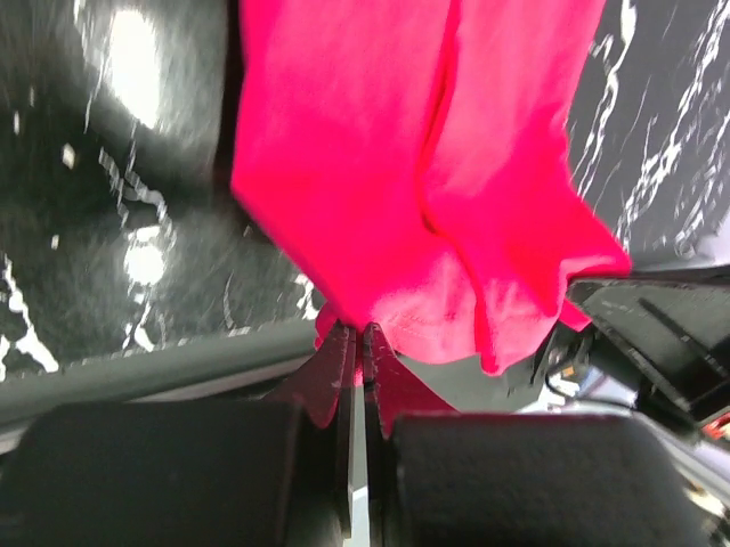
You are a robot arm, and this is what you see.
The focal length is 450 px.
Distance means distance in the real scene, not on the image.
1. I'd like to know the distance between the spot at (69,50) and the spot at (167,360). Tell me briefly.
Roughly 122 mm in a straight line.
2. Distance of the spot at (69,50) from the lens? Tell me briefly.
It's 129 mm away.
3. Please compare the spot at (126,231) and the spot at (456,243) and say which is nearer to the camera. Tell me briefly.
That's the spot at (126,231).
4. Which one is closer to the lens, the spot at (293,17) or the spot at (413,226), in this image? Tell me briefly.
The spot at (293,17) is closer to the camera.
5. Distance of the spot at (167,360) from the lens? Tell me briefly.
Approximately 194 mm.
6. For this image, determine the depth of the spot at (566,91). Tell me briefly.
Its depth is about 247 mm.
